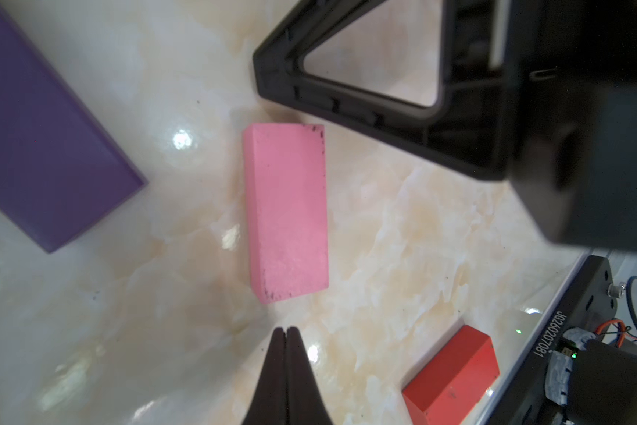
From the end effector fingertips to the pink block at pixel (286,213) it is 0.05 metres.
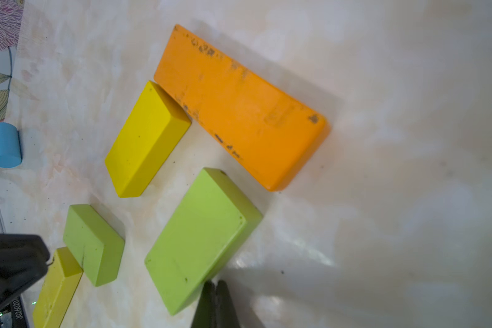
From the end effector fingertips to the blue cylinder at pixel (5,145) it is 0.37 metres.
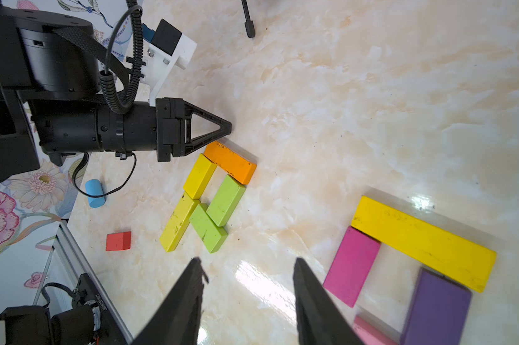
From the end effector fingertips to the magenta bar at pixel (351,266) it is 0.14 metres.
